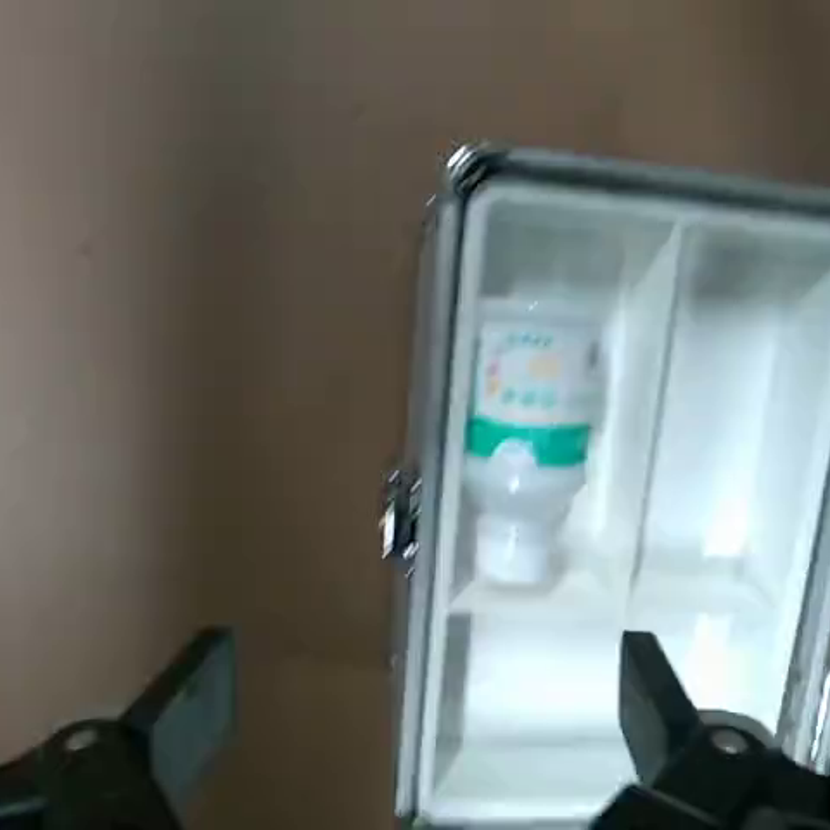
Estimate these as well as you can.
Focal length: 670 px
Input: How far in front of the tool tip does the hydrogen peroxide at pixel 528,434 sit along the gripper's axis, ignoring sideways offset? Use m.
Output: 0.069 m
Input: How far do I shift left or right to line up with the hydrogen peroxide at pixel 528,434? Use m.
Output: right 0.027 m
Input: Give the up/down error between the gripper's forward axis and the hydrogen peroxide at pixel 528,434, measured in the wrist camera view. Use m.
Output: up 0.039 m
